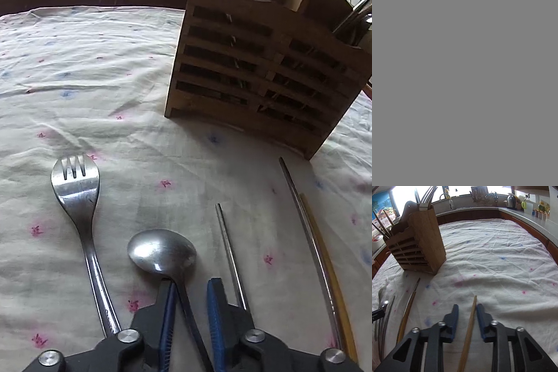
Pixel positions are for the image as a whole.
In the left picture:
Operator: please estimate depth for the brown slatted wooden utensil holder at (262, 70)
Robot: about 17.1 centimeters
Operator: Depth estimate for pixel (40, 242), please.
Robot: about 12.6 centimeters
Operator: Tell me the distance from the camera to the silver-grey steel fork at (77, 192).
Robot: about 14.5 centimeters
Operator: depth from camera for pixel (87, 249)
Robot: about 12.8 centimeters
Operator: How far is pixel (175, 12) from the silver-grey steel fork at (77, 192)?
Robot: about 46.1 centimeters
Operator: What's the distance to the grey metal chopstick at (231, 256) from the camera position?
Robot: about 14.4 centimeters
